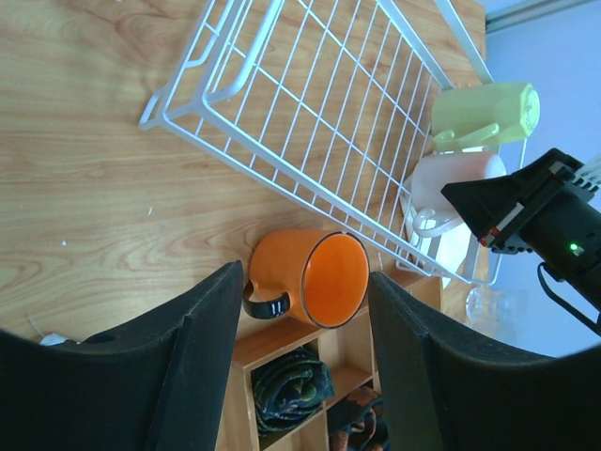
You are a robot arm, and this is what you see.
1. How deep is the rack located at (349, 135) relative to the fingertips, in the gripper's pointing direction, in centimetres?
30.0 cm
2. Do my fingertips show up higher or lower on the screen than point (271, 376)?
higher
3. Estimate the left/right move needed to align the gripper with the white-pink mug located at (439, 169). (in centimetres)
15.6 cm to the right
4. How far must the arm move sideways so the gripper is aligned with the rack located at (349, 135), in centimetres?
4.8 cm to the right
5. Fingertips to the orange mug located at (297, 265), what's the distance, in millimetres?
159 mm
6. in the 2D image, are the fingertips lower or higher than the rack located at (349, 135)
lower
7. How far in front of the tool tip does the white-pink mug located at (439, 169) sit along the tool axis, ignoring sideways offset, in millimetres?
262 mm
